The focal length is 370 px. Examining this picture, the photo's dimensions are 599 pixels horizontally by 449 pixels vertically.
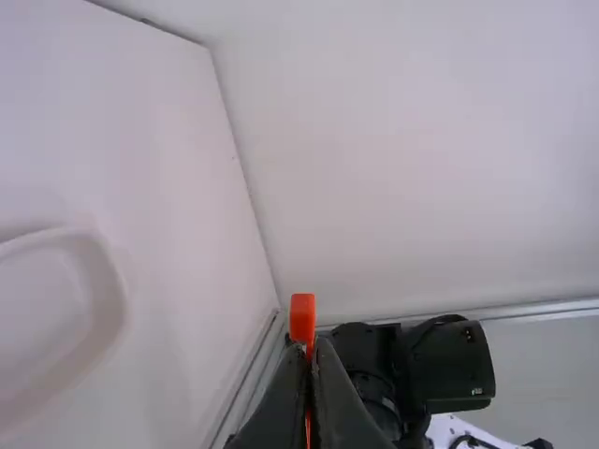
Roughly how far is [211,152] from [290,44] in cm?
31.6

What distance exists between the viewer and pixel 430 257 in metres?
0.94

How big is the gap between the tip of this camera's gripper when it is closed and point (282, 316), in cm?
90.5

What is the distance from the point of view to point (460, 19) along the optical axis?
0.76 m

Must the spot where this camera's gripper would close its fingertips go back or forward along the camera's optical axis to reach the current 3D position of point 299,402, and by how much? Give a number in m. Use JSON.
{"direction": "back", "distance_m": 0.030}

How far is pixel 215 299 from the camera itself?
2.302 feet

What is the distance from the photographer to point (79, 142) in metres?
0.44

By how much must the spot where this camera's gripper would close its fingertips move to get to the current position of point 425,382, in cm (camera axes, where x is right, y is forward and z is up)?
(8.6, 17.1, -7.8)

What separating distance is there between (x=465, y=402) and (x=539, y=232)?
2.507 ft

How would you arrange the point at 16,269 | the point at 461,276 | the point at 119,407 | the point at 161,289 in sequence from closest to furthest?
the point at 16,269 < the point at 119,407 < the point at 161,289 < the point at 461,276

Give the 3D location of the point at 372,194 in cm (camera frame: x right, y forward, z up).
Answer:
(16.4, 91.8, 8.5)

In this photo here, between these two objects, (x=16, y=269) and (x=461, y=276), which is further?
(x=461, y=276)

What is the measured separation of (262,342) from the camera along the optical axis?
84.9 cm

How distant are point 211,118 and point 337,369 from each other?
825 mm

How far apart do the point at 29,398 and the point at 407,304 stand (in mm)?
854

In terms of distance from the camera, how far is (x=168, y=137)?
2.104 ft

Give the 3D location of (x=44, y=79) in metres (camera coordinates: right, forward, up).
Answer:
(-0.301, 0.414, 0.171)

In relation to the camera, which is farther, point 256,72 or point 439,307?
point 439,307

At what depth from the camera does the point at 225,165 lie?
0.85 metres

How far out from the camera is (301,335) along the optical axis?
0.296 ft

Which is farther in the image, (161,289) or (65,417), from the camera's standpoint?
(161,289)

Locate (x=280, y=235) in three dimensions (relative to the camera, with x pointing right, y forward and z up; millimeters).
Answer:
(-74, 993, -19)

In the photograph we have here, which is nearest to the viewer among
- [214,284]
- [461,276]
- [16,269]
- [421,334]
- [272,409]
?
[272,409]

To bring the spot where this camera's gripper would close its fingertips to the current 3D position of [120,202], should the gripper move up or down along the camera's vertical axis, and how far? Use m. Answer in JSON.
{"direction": "up", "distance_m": 0.069}

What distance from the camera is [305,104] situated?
2.891 ft

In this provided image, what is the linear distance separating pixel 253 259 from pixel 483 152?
60.3 cm

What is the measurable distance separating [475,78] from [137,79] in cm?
68.2
